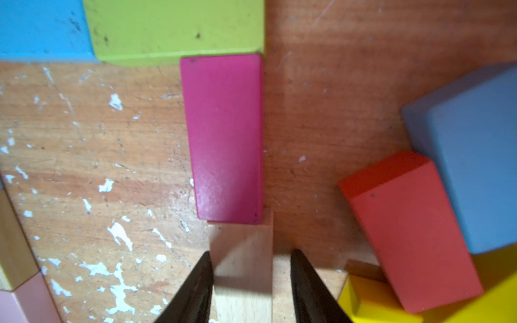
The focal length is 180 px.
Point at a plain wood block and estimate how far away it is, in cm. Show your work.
Position in the image: (242, 268)
Edge pixels: (213, 266), (272, 266)
Apparent size = 272 − 213 = 59 px
True size ≈ 2.8 cm
Depth = focal length × true size / apparent size = 180 × 2.8 / 59 = 8.5 cm
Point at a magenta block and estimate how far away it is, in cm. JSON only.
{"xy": [226, 139], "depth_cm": 6.8}
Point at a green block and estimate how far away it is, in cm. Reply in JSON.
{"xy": [173, 27], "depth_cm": 6.0}
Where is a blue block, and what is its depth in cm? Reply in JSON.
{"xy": [41, 27], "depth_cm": 6.6}
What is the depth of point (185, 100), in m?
0.066
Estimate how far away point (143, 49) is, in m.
0.063
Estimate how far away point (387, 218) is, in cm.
6.9
